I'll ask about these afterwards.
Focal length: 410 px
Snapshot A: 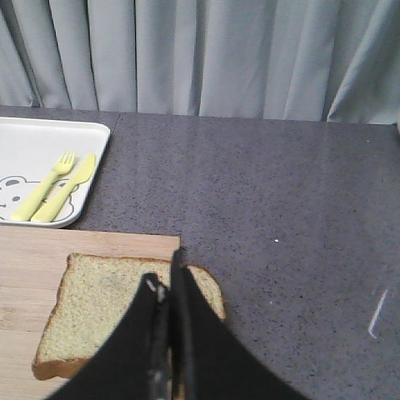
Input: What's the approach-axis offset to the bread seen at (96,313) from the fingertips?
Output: Approx. 18.5 centimetres.
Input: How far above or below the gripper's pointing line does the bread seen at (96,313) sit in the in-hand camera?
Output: Down: 14.4 centimetres.
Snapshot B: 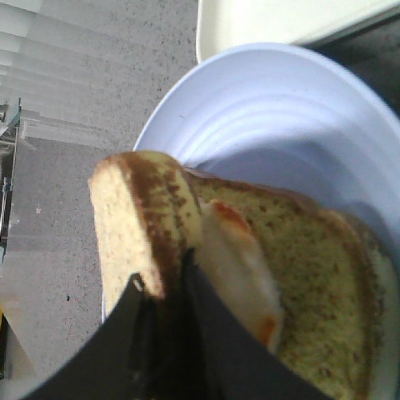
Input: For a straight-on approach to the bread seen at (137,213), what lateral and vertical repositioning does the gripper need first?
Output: Left: 0.9 centimetres, up: 2.9 centimetres.
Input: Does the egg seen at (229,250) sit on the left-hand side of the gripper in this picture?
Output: No.
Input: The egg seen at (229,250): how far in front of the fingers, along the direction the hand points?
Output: Approx. 2.1 centimetres.
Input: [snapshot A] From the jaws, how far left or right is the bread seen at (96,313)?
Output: Left: 5.6 centimetres.
